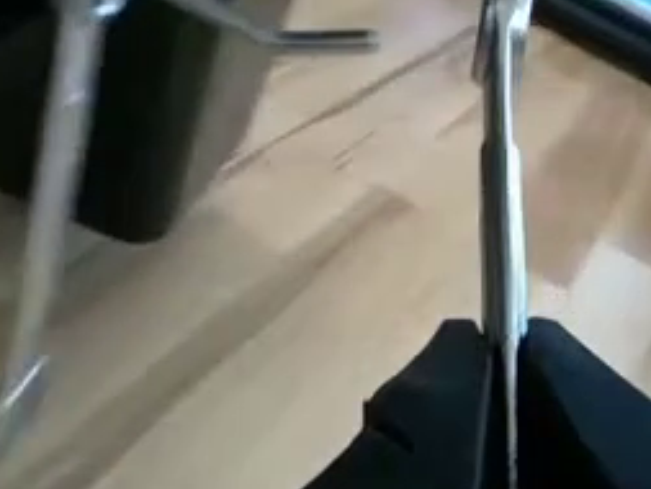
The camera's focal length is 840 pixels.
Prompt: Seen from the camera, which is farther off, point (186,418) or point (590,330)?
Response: point (590,330)

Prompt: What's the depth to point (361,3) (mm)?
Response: ~497 mm

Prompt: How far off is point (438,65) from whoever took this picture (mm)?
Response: ~461 mm

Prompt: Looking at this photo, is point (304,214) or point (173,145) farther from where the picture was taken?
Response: point (304,214)

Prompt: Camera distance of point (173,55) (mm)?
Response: ~217 mm

